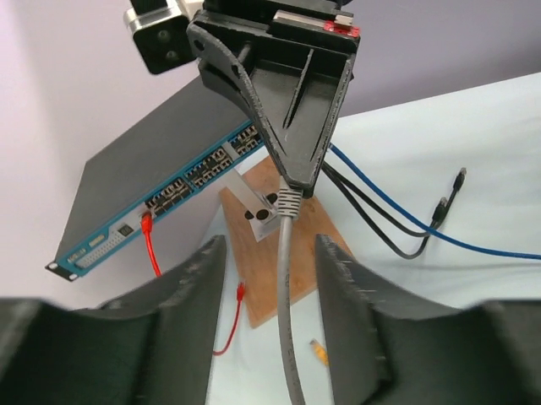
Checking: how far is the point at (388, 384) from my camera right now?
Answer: 2.5 in.
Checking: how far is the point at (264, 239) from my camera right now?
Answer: 27.8 in.
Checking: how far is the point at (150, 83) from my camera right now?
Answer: 31.0 in.
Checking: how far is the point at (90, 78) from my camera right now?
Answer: 26.7 in.
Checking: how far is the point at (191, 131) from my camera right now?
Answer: 18.6 in.
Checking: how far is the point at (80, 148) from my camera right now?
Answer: 26.0 in.
